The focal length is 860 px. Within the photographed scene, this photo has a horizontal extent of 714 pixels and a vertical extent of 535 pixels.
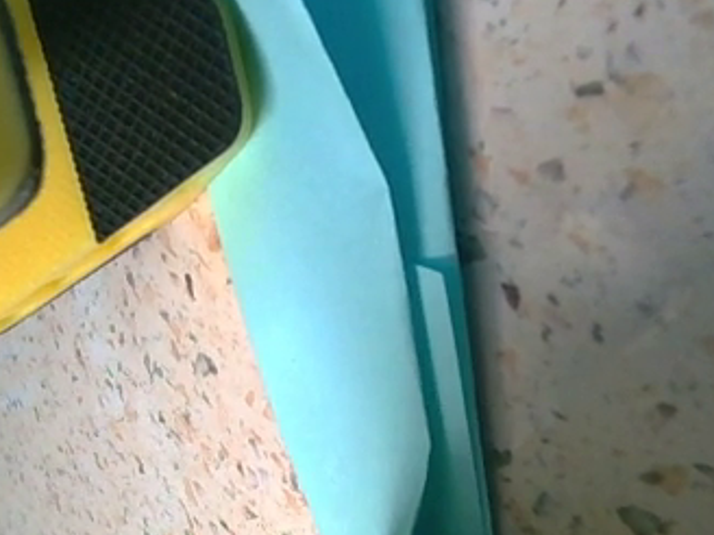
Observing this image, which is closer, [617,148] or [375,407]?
[617,148]

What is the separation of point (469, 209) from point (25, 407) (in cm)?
17.0

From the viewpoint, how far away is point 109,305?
0.15m

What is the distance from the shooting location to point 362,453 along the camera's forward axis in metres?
0.09

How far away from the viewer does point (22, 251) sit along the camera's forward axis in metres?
0.09

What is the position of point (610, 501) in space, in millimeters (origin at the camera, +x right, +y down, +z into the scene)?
(21, 19, 69)

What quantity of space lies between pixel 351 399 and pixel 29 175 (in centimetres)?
4.8

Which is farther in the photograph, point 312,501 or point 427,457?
point 312,501

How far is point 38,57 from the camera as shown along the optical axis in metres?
0.09

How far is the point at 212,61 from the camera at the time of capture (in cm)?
8.3

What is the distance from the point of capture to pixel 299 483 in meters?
0.11

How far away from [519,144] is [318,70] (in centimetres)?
2.2

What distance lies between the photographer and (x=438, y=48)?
0.07 m

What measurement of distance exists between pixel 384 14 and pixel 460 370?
0.03 meters

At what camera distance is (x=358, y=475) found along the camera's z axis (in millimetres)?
95

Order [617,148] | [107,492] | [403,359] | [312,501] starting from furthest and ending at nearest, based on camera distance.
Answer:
[107,492] > [312,501] > [403,359] > [617,148]

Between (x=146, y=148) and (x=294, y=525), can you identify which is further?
(x=294, y=525)

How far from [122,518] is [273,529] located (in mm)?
66

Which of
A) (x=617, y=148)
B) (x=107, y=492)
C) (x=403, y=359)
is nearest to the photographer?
(x=617, y=148)

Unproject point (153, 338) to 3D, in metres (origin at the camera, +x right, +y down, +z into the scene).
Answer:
(-0.032, 0.011, 0.135)

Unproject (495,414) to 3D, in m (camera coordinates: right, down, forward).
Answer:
(0.013, 0.013, 0.077)

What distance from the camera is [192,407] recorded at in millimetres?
130
